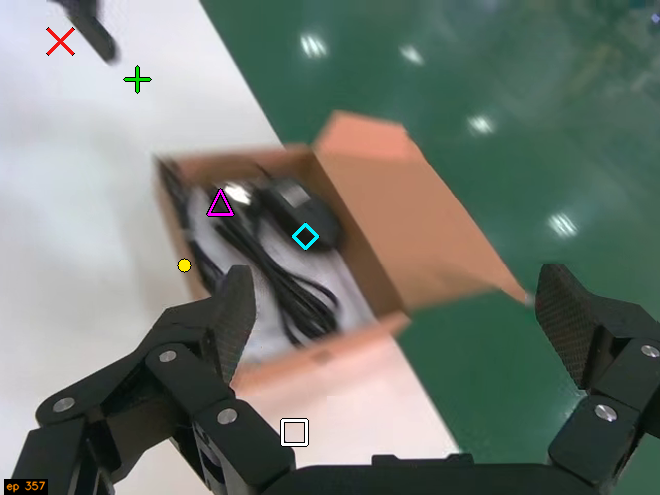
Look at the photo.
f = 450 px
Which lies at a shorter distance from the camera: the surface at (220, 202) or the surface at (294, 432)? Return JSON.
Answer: {"answer": "surface at (294, 432)"}
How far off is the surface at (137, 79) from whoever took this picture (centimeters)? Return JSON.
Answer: {"answer_cm": 59.9}
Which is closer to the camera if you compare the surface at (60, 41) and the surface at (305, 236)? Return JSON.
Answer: {"answer": "surface at (305, 236)"}
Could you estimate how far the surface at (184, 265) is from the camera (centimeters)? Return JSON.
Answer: {"answer_cm": 45.1}
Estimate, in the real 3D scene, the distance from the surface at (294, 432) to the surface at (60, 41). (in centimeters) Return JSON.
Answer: {"answer_cm": 55.5}
